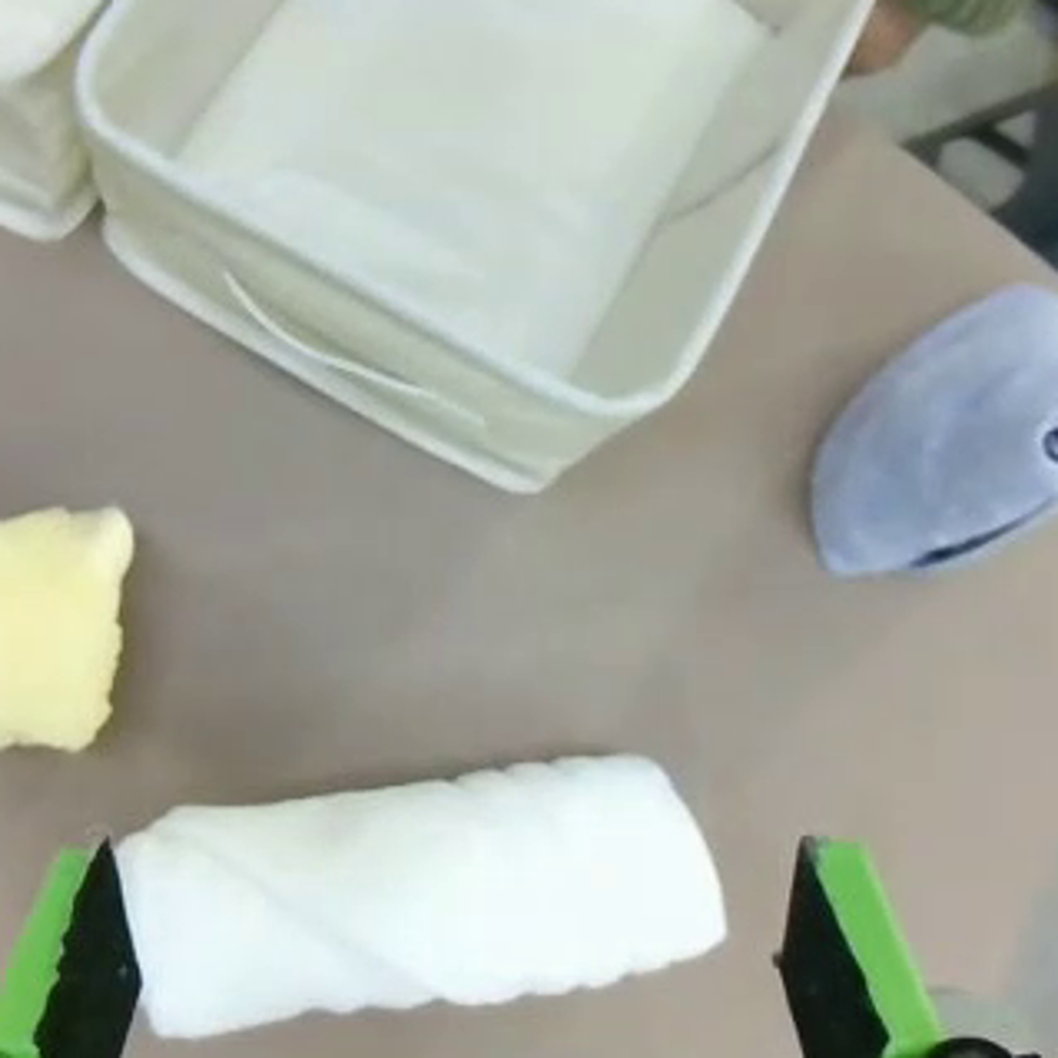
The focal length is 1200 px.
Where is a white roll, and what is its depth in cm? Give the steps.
Pixel: (532, 880)
Endpoints: (409, 789), (435, 999)
Span in pixels = sqrt((435 - 409)^2 + (999 - 789)^2) = 212 px
Physical span ≈ 7.7 cm
Distance from the camera = focal length * physical span / span in pixels = 1200 * 7.7 / 212 = 43.6 cm
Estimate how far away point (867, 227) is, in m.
0.544
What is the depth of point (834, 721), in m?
0.521
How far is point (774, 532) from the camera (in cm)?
52.2
